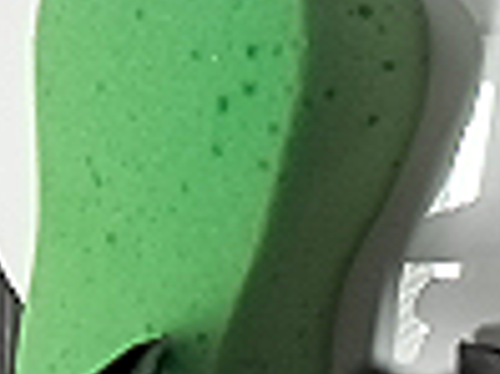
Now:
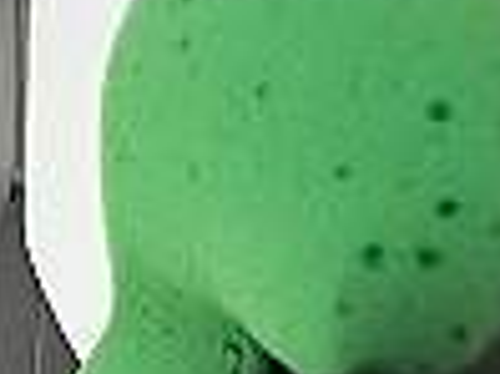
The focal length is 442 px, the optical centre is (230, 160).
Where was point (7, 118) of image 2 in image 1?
out of view
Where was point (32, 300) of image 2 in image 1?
out of view
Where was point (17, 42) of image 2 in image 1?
out of view
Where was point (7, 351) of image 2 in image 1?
out of view
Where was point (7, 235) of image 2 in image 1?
out of view
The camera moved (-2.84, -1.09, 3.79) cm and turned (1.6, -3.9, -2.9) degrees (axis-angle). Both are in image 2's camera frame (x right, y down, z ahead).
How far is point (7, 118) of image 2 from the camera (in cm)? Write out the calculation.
Same point in image 1: out of view, so can't triangulate
Depth ≈ 44.7 cm
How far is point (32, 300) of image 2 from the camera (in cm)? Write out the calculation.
Same point in image 1: out of view, so can't triangulate
Depth ≈ 72.0 cm
